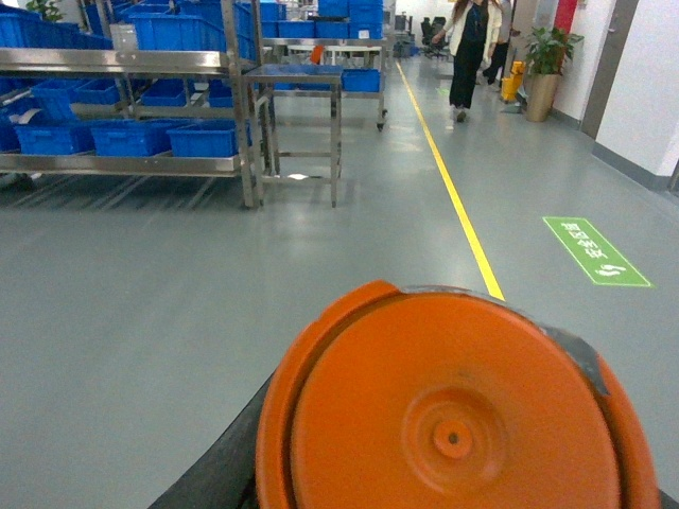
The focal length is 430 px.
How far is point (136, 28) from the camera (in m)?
2.076
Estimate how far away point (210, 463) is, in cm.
7.4
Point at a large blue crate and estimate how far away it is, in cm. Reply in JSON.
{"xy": [67, 138], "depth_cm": 245.6}
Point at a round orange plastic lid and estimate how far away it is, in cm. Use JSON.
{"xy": [418, 400], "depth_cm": 7.5}
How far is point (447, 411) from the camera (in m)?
0.073
